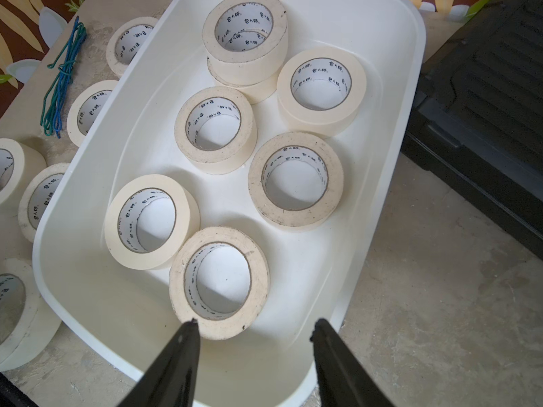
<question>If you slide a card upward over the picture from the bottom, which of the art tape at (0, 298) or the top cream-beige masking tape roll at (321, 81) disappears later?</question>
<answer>the top cream-beige masking tape roll</answer>
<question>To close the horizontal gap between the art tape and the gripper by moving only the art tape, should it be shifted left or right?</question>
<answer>right</answer>
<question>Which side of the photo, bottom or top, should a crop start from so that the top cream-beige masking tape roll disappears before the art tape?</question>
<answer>top</answer>
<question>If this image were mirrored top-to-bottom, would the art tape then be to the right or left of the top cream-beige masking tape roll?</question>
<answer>left</answer>
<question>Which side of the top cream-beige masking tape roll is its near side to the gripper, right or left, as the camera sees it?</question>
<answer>left</answer>
